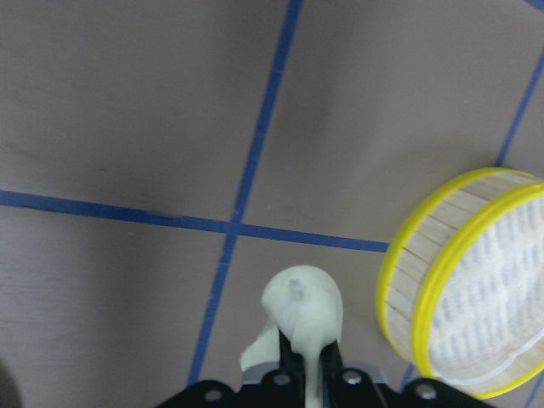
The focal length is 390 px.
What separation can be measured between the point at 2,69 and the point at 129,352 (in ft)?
0.711

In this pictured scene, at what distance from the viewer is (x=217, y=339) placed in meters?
0.333

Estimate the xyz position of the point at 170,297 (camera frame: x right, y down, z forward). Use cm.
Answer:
(-8.2, 7.3, 30.6)

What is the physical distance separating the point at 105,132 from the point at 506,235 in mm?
349

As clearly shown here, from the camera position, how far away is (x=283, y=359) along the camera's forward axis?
12.8cm

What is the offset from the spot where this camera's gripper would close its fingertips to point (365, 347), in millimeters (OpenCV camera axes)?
(79, 86, 234)

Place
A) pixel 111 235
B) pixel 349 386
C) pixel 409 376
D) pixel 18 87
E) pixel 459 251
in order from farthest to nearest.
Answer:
1. pixel 409 376
2. pixel 459 251
3. pixel 111 235
4. pixel 18 87
5. pixel 349 386

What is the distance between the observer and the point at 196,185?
28.4cm

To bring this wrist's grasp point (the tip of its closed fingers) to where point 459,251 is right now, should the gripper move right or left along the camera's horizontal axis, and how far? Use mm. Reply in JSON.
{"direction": "right", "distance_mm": 129}

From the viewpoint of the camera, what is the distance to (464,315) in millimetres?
372

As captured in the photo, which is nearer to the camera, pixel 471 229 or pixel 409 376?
pixel 471 229

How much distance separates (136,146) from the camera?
26.1 cm

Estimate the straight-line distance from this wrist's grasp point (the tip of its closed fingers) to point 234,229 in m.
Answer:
0.156

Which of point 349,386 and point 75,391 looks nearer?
point 349,386

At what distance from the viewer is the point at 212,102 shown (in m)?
0.268

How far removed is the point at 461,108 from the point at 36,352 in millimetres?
388

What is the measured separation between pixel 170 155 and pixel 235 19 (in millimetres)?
100

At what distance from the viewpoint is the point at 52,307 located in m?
0.278

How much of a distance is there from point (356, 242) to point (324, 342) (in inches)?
8.59

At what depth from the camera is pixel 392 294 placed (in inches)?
13.94

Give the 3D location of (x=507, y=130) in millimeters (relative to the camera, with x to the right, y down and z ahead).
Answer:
(214, -68, 364)

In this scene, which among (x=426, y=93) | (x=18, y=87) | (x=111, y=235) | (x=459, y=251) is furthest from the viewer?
(x=426, y=93)

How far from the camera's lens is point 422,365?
1.108 ft

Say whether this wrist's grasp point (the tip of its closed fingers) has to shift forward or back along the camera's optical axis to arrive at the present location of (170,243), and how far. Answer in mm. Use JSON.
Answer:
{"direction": "forward", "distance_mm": 131}

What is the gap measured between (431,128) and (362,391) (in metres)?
0.277

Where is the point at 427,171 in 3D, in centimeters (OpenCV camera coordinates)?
(13.4, -2.8, 34.8)
